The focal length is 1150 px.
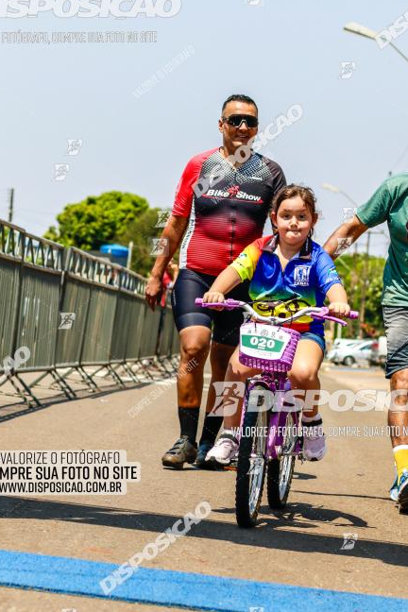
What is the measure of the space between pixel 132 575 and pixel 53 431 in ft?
17.7

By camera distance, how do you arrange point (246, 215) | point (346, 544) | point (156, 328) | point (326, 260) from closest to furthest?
point (346, 544), point (326, 260), point (246, 215), point (156, 328)

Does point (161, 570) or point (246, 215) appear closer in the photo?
point (161, 570)

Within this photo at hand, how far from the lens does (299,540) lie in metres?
5.43

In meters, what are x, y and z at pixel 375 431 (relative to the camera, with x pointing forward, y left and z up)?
(12.77, -1.90, -1.38)

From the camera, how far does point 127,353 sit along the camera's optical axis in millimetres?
20486

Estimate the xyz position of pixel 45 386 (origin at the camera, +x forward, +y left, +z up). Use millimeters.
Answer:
(15227, 2086, -1064)

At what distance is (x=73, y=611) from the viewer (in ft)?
11.9

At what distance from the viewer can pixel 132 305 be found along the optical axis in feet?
67.9

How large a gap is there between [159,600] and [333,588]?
2.72ft

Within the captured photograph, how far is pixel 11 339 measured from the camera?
38.3 ft

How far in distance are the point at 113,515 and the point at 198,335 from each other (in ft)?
6.64

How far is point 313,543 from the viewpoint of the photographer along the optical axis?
5346mm

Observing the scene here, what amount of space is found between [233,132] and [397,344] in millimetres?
1777

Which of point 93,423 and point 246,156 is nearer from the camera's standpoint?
point 246,156

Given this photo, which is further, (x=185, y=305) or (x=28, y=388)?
(x=28, y=388)

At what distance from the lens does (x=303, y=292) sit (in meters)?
6.28

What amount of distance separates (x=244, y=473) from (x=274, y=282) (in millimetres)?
1269

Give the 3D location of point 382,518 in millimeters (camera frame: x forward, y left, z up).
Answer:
(6378, -986, -1168)

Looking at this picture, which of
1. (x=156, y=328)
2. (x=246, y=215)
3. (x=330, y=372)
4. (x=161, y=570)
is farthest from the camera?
(x=330, y=372)

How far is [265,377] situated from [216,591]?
1873mm

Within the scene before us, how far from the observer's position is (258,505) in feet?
18.7

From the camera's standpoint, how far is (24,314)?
12.2 m
